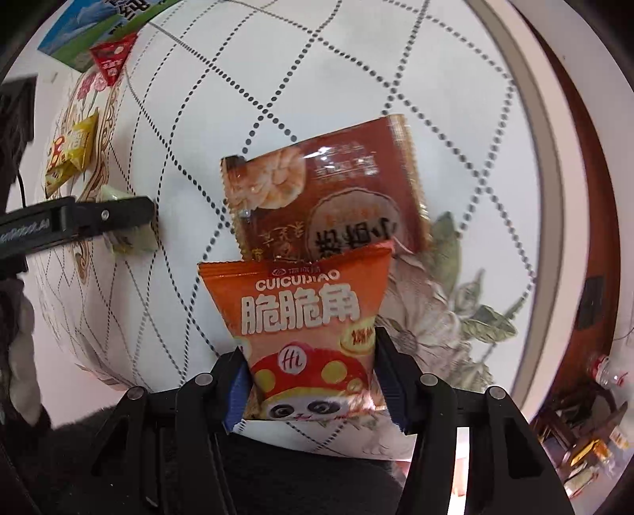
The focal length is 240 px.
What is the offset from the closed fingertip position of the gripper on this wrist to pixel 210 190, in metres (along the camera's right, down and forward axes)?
(-0.062, -0.084, 0.000)

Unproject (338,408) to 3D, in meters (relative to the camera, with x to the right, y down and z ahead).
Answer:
(0.010, 0.055, 0.086)

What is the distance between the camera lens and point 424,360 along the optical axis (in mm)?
126

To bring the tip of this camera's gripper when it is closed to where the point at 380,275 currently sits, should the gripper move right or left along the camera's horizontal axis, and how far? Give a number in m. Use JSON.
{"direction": "right", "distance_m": 0.025}

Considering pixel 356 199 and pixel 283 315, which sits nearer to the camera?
pixel 283 315

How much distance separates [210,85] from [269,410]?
18.5 cm

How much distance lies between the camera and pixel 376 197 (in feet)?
0.412

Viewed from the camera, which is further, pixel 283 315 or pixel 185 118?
pixel 185 118

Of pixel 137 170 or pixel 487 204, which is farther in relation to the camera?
pixel 137 170

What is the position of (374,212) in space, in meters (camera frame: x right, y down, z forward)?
(0.034, -0.032, 0.128)

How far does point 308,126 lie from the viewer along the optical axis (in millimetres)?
108

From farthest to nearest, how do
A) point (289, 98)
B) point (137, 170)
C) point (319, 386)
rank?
point (137, 170) → point (289, 98) → point (319, 386)

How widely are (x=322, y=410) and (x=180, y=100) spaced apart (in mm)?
200

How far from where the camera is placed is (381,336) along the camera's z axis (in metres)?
0.095

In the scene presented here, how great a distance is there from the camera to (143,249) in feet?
0.493

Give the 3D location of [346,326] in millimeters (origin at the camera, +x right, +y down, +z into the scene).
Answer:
(12, 20, 87)

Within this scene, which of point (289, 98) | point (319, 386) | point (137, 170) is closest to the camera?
point (319, 386)

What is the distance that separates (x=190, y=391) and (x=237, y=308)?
3.6 centimetres

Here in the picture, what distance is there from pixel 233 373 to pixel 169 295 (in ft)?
0.361

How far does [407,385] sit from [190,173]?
0.156m

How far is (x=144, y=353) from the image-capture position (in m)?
0.184

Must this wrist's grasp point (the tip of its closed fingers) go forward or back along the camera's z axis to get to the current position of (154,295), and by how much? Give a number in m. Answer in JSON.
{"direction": "forward", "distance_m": 0.030}

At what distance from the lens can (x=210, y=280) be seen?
0.289ft

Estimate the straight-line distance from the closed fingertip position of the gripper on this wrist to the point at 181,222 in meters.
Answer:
0.110

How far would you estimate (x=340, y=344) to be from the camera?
0.283 feet

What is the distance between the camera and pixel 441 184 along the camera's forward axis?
0.103 metres

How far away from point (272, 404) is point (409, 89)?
15.8 centimetres
